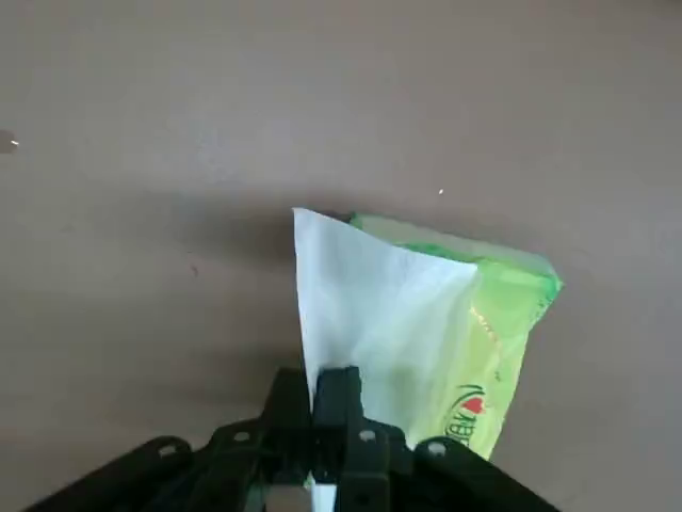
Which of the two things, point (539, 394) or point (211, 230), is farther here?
point (539, 394)

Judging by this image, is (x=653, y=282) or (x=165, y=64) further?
(x=653, y=282)

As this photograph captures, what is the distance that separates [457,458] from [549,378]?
7.10 inches

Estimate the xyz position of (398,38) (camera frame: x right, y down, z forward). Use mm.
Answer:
(27, -113, 208)

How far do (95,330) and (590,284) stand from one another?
277 mm

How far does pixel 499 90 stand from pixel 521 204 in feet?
0.204

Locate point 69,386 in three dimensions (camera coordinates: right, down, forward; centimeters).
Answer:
(-14.6, 6.7, 21.8)

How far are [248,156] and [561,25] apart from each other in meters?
0.178

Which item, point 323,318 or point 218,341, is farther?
point 218,341

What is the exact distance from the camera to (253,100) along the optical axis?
0.206m

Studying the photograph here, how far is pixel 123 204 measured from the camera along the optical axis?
0.679 feet

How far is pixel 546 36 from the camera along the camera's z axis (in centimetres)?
21.5

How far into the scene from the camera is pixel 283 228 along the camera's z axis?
217 mm

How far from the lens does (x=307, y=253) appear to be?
14.9cm

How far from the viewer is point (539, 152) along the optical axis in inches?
8.82

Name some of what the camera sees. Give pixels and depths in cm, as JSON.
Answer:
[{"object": "green tissue pack", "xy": [512, 332], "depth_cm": 16.8}, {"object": "white tissue", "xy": [373, 309], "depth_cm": 15.8}]

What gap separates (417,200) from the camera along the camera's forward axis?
22.1cm

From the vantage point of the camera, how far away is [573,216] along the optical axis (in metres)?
0.232
